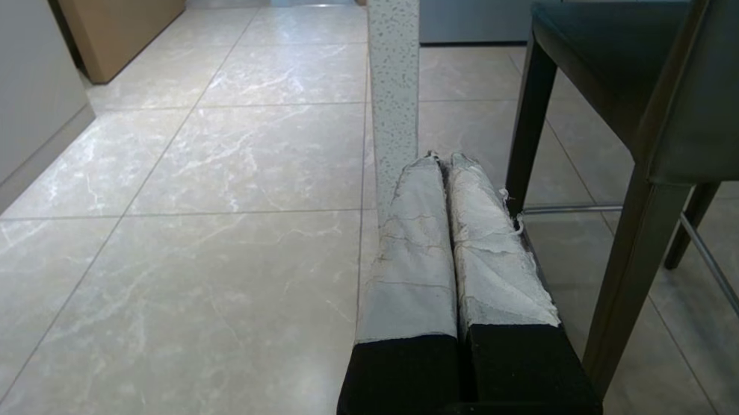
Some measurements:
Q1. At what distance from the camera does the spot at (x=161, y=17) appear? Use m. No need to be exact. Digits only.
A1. 2.37

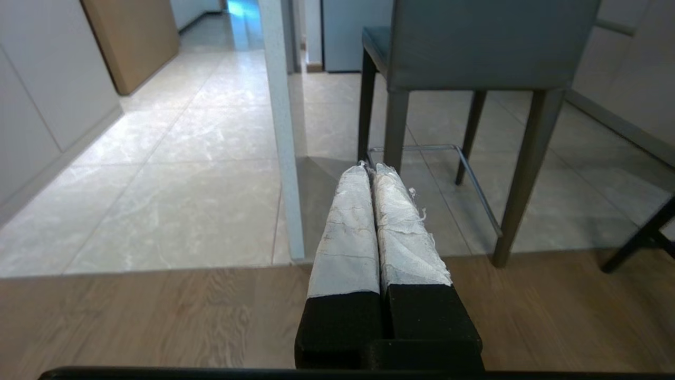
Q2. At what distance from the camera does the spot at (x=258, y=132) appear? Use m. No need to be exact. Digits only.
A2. 1.67

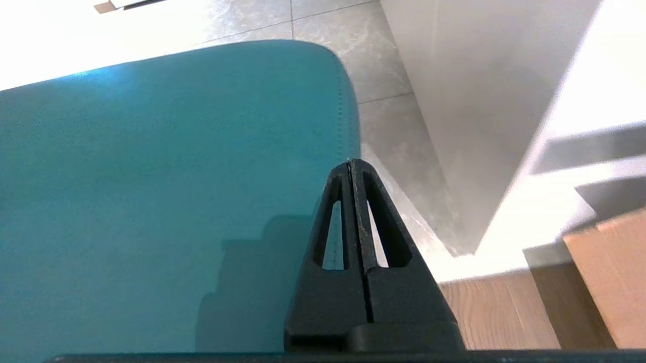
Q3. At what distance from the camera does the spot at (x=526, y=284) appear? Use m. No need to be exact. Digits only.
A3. 0.66

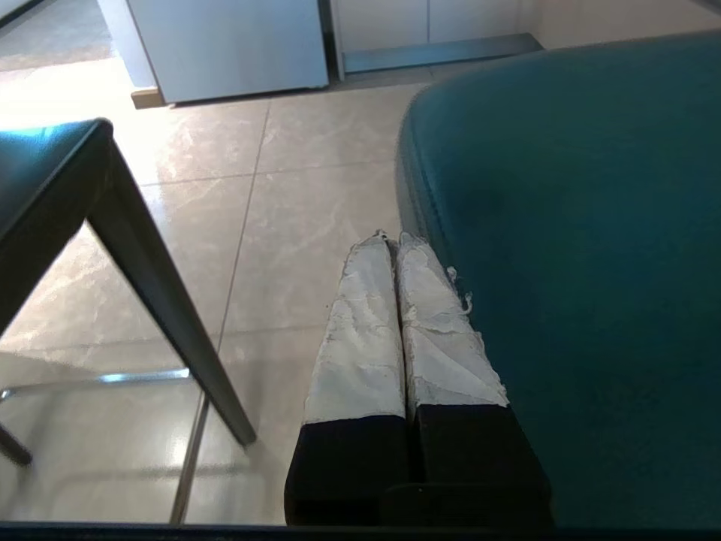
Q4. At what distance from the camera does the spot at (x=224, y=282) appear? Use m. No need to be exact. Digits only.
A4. 1.06

